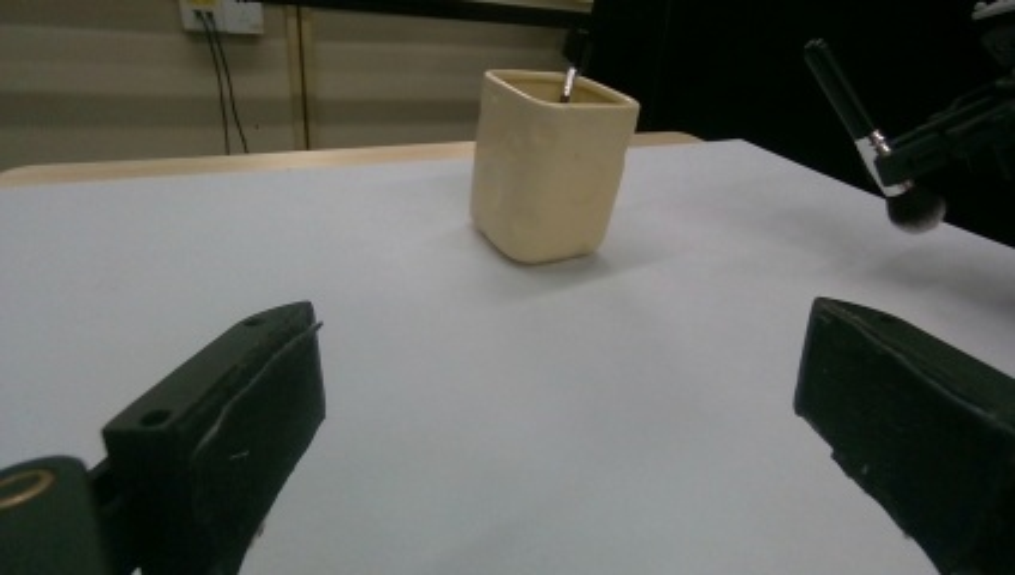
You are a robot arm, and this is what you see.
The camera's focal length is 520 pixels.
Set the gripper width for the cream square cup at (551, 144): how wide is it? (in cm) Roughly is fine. 10cm
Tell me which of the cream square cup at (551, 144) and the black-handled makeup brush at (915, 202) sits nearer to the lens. the cream square cup
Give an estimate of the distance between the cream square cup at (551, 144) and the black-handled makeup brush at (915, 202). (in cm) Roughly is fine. 28cm
